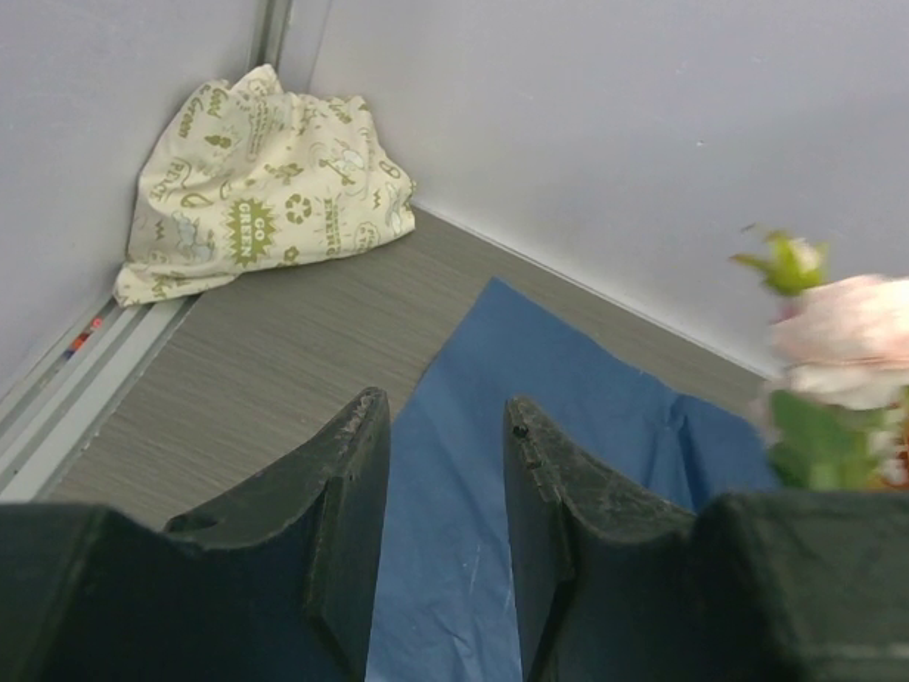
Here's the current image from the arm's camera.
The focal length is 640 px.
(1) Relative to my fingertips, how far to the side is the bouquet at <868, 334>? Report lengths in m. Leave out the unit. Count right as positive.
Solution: 0.175
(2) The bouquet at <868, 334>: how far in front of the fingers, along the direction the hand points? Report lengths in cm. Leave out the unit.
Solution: 8.5
